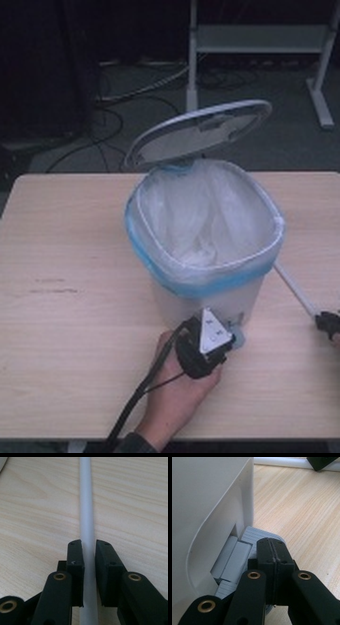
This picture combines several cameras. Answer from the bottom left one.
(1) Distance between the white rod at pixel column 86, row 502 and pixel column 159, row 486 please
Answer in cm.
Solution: 7.3 cm
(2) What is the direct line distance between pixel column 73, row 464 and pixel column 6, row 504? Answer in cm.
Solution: 8.2 cm
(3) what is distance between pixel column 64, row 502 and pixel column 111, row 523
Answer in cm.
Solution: 4.8 cm
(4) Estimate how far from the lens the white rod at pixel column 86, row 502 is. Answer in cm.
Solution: 13.7 cm
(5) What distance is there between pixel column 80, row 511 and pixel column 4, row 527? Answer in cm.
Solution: 6.9 cm
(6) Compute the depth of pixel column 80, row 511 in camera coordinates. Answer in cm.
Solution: 13.5 cm
